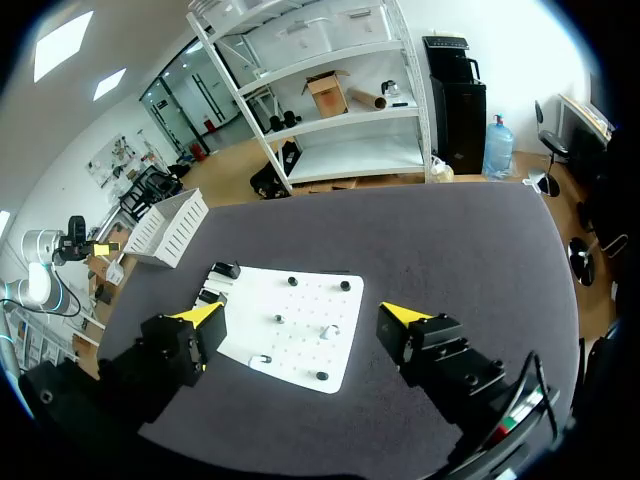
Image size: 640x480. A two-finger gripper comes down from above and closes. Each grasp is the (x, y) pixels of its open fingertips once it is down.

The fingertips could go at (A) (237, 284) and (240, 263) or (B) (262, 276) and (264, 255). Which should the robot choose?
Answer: A

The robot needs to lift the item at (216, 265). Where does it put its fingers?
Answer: [[217, 283], [248, 258]]

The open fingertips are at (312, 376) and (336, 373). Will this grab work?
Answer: Yes

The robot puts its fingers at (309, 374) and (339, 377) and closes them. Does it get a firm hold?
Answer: Yes

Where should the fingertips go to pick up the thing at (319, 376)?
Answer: [[322, 388], [325, 363]]

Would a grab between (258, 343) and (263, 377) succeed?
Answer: Yes

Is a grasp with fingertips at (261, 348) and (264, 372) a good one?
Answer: Yes

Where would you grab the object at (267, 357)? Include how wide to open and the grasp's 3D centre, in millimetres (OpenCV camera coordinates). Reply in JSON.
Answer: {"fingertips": [[259, 349], [260, 369]], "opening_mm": 29, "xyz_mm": [-64, 170, 243]}

